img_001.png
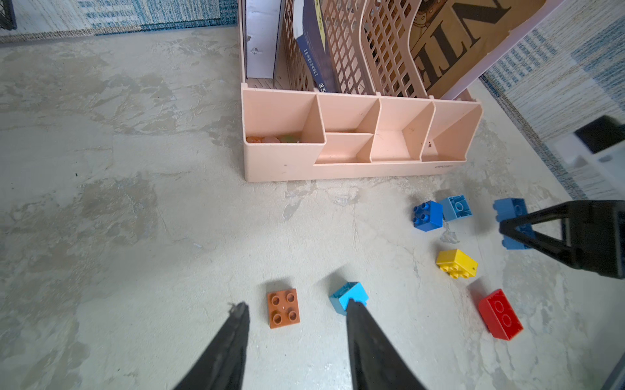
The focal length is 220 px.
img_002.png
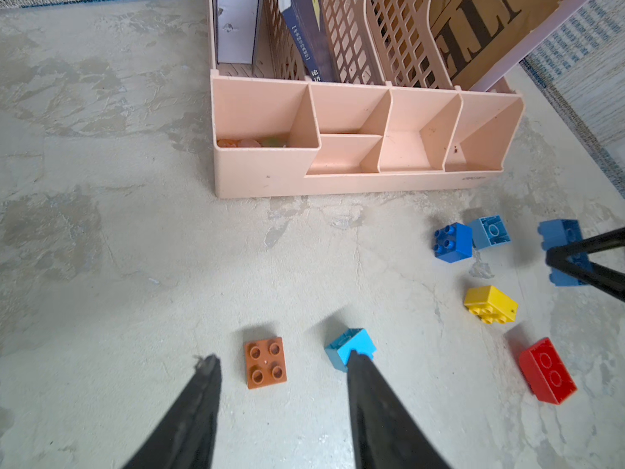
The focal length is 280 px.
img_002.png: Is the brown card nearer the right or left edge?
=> Right
